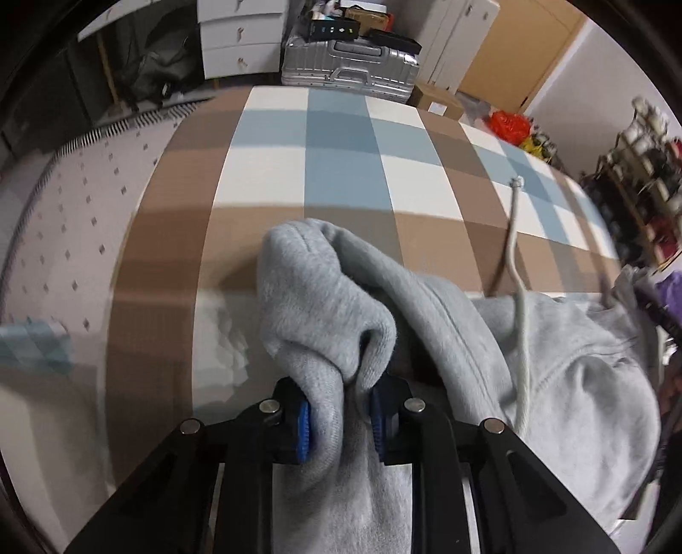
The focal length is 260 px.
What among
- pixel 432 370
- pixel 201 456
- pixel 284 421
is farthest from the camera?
pixel 432 370

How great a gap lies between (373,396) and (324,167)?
143 mm

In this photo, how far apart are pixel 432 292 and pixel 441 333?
0.020 metres

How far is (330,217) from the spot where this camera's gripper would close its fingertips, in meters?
0.079

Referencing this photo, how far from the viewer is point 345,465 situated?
0.322ft

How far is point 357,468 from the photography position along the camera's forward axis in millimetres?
98

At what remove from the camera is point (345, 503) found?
91 millimetres

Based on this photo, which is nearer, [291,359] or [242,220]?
[291,359]

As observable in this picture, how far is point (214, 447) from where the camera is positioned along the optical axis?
0.071m

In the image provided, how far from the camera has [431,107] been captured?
0.765 metres

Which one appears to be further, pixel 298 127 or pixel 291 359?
pixel 298 127

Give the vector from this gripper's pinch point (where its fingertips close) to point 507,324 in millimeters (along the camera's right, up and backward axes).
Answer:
(110, 13, -18)

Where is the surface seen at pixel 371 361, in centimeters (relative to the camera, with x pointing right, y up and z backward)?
(1.2, -2.7, -10.1)

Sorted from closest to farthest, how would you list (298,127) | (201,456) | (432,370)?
1. (201,456)
2. (432,370)
3. (298,127)

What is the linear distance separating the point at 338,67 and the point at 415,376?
836 mm

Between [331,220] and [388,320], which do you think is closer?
[388,320]

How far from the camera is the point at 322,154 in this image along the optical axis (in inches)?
6.56

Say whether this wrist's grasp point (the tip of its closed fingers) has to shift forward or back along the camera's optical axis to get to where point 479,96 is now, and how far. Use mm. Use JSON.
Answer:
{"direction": "forward", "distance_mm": 1053}

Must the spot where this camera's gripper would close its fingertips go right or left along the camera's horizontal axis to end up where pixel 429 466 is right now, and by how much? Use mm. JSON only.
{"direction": "right", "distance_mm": 25}

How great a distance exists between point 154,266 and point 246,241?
56 mm

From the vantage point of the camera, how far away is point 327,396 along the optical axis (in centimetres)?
9.4

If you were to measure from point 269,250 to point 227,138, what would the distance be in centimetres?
12.6

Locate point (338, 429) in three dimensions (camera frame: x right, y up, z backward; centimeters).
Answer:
(-0.1, -5.3, -9.2)

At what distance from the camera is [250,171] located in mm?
150

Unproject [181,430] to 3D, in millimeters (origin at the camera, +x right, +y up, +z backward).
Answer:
(-55, -47, -69)

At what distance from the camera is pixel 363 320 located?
0.100 m
